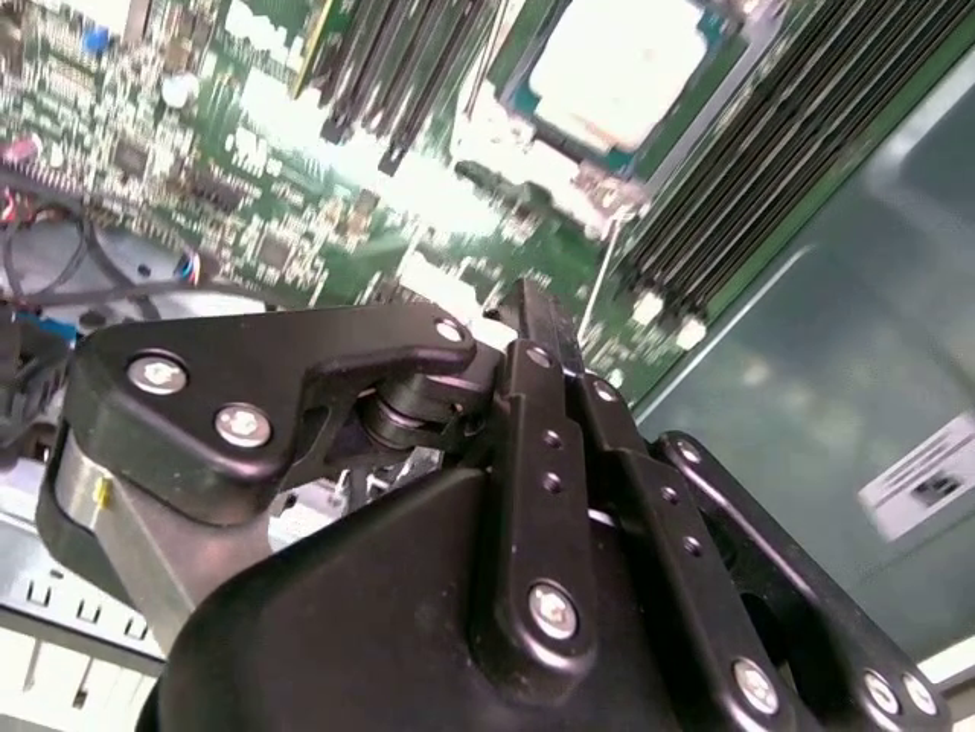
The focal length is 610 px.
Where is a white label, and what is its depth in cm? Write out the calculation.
Position in the image: (936, 473)
Opposite edges: (910, 453), (948, 503)
Span in pixels = √((948 - 910)² + (503 - 453)²) = 63 px
Physical span ≈ 1.4 cm
Distance from the camera = focal length × physical span / span in pixels = 610 × 1.4 / 63 = 13.6 cm
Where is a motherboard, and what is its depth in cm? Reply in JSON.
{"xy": [343, 151], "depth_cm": 21.2}
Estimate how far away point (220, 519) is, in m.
0.069
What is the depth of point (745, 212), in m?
0.213
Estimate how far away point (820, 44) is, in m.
0.184
